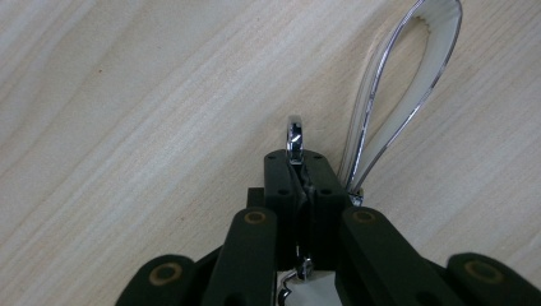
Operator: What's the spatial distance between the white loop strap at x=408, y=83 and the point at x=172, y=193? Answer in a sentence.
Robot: A string stretched from the white loop strap at x=408, y=83 to the point at x=172, y=193 would measure 10.7 cm.
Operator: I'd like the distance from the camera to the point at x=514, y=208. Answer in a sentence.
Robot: The distance from the camera to the point at x=514, y=208 comes out to 11.5 cm.
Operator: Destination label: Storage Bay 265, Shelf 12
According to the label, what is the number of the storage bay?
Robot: Storage Bay 265
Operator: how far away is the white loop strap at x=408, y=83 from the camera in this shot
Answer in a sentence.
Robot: The depth of the white loop strap at x=408, y=83 is 11.3 cm.
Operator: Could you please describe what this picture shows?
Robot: A black robotic gripper is positioned over a light wood-grain surface, with shiny metal hardware at its jaws and a pale looped strap with silvery edges beside it.
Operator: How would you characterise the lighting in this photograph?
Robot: The lighting is soft and somewhat dim, with the lower part of the scene darker than the rest.
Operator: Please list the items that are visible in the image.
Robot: Black gripper, looped strap, metal hardware, wood-grain surface
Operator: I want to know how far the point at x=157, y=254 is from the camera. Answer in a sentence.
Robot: The image puts the point at x=157, y=254 at a depth of 11.5 cm.
